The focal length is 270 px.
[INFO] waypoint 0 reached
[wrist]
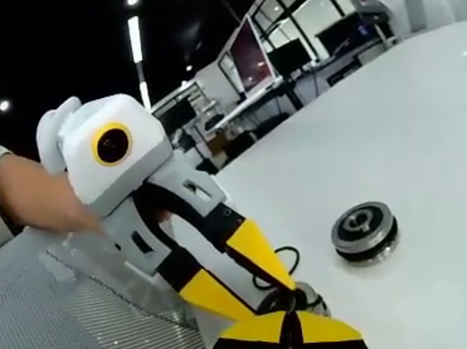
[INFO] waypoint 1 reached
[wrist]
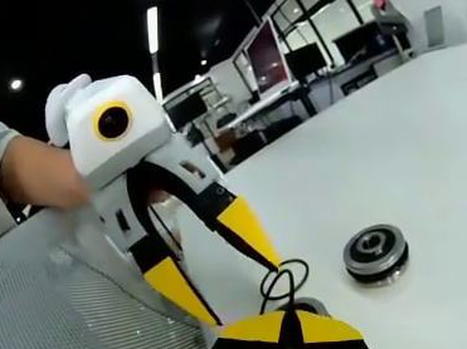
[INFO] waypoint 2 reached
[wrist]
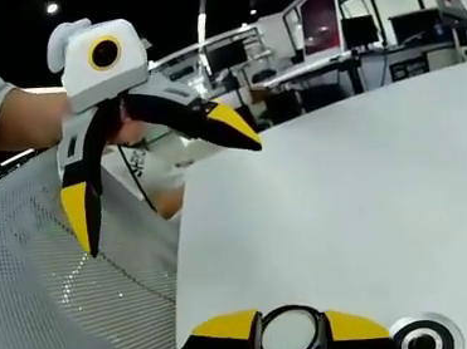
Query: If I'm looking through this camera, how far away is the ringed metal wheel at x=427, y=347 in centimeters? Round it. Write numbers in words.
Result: Seven centimetres
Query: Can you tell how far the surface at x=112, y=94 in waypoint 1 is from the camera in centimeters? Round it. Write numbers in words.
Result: Sixteen centimetres
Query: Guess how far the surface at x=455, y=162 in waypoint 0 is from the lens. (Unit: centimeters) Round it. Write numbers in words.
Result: Fifteen centimetres
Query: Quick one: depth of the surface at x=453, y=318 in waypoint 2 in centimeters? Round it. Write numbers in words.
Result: Nine centimetres
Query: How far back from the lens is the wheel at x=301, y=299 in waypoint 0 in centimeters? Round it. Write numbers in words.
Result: Thirteen centimetres
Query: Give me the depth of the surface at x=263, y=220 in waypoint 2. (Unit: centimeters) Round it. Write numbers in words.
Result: Twenty-seven centimetres
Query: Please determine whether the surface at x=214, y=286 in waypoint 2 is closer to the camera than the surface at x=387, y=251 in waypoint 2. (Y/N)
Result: N
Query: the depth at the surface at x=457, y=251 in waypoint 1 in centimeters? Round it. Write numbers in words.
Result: Eleven centimetres
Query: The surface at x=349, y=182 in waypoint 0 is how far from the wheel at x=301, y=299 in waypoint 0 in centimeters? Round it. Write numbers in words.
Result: Fourteen centimetres
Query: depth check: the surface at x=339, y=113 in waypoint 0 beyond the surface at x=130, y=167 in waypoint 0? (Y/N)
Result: Y
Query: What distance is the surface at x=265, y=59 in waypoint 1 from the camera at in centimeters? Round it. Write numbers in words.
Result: Eighty-seven centimetres
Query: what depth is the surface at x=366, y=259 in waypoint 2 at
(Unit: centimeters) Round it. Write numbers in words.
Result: Sixteen centimetres
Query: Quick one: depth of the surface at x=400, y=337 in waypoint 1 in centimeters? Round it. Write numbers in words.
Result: Ten centimetres
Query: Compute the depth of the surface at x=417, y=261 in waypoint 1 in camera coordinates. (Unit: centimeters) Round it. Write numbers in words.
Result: Thirteen centimetres
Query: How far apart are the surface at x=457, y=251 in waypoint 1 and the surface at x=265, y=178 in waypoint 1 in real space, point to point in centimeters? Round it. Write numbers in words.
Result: Thirty-seven centimetres
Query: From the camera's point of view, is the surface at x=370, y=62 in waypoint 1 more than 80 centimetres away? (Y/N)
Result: Y
